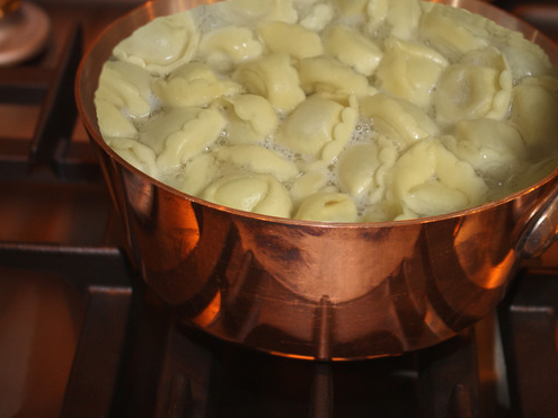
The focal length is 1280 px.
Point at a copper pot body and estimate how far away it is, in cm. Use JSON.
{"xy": [298, 255], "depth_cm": 43.0}
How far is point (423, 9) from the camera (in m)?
0.552
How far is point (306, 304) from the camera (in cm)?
45.0
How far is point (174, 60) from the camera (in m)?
0.530
